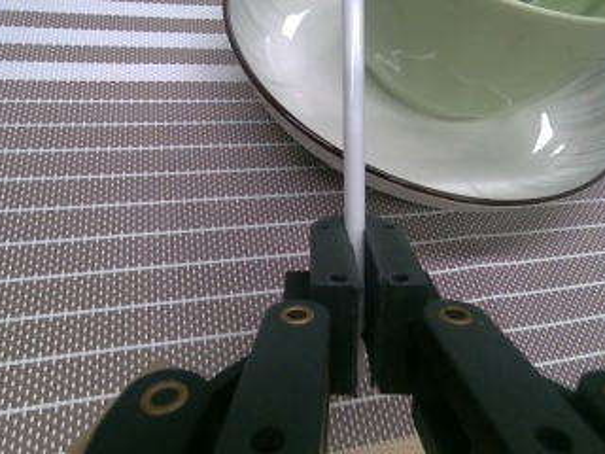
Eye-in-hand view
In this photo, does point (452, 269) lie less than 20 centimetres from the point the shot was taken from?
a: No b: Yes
b
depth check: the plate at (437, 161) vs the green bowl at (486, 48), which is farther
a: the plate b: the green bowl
a
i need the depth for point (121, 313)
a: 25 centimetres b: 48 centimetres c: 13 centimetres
c
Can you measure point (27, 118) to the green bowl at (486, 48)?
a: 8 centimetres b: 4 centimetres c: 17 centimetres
c
